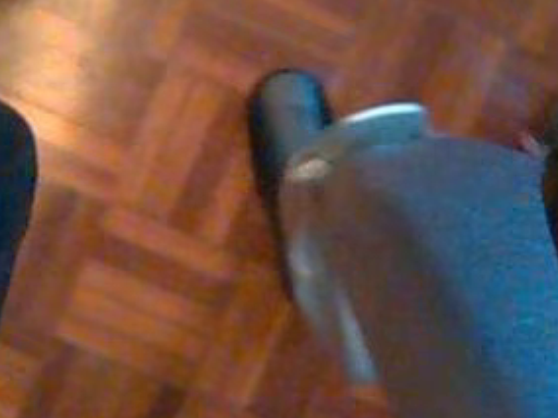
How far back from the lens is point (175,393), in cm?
approximately 67.8 centimeters
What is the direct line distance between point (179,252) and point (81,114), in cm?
approximately 13.5 centimeters
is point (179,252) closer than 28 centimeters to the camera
nope
